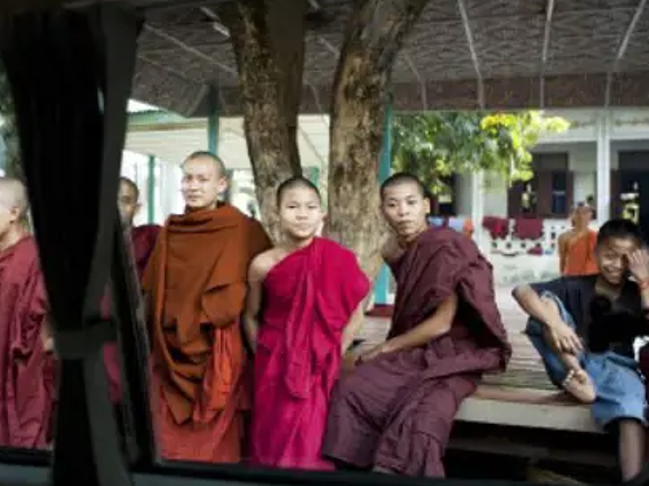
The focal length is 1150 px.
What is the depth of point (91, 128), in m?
2.713
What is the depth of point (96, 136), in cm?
271.3
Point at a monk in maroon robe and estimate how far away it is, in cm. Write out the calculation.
Position in the image: (419, 346)
Edge pixels: (387, 470), (422, 186)
Apparent span = sqrt((422 - 387)^2 + (470 - 186)^2) = 286 px
Actual span: about 121.9 cm
Depth = focal length * actual span / apparent span = 1150 * 121.9 / 286 = 490.2 cm
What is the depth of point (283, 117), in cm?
660.1
